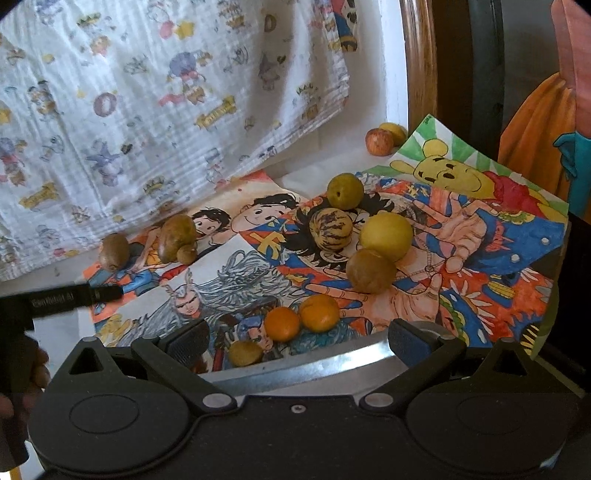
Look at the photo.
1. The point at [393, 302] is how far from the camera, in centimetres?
About 27.0 centimetres.
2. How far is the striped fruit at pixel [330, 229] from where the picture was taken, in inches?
Looks like 12.4 inches.
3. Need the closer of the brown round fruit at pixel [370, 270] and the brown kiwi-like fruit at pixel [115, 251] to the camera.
That's the brown round fruit.
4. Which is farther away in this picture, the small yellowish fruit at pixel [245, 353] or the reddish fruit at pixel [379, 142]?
The reddish fruit lies farther out.
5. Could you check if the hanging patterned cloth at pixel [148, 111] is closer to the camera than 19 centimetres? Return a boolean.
false
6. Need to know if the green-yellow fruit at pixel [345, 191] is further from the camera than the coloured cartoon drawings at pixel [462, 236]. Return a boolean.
true
